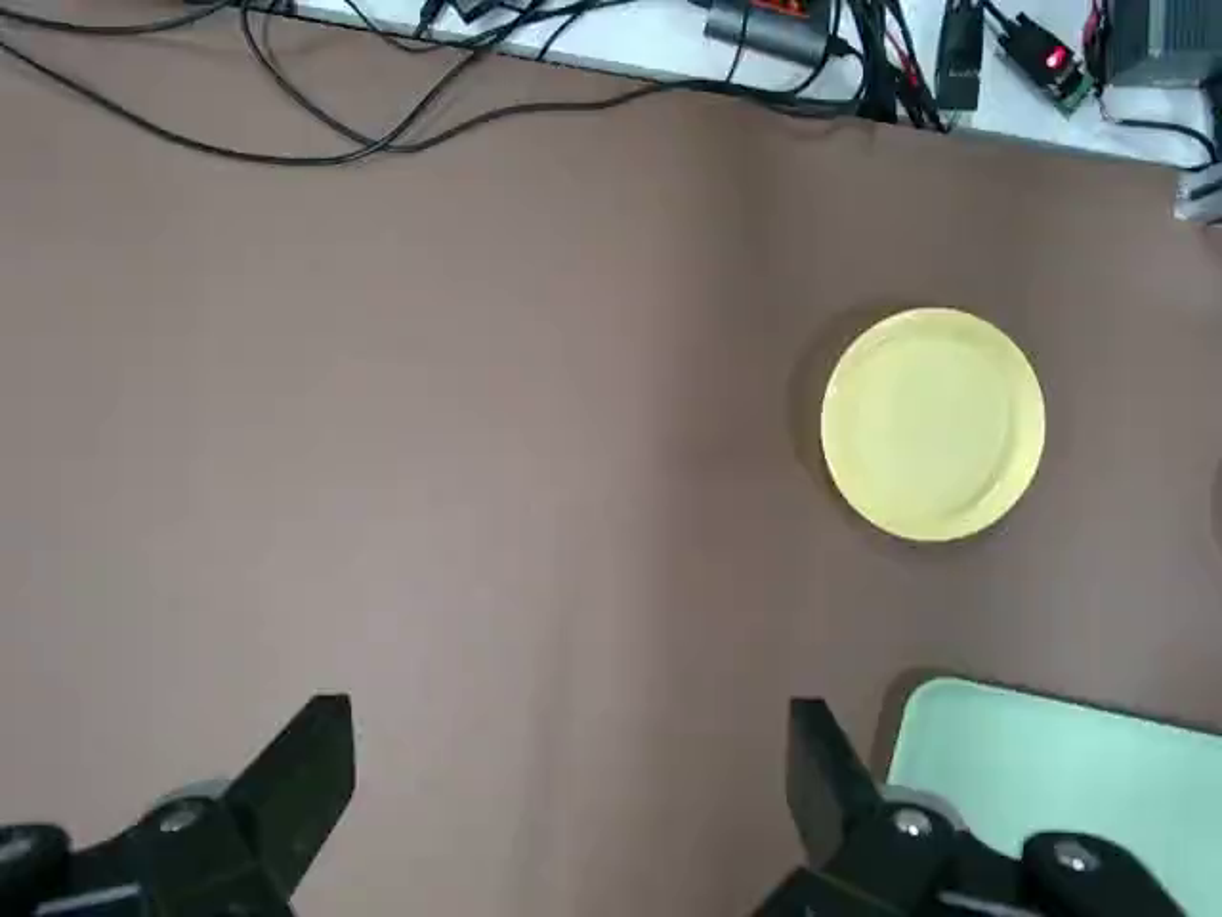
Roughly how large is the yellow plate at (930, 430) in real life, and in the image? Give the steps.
Physical size ≈ 18.6 cm
Edge pixels: (932, 308), (932, 539)
Apparent size = 539 - 308 = 231 px
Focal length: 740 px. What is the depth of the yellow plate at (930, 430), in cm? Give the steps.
Depth = focal length · physical size / apparent size = 740 · 18.6 / 231 = 59.6 cm
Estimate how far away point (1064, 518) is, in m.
0.618
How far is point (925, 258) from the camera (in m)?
0.607
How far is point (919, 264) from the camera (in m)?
0.607
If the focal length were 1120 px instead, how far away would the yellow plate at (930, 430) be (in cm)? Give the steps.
Depth = focal length · physical size / apparent size = 1120 · 18.6 / 231 = 90.2 cm
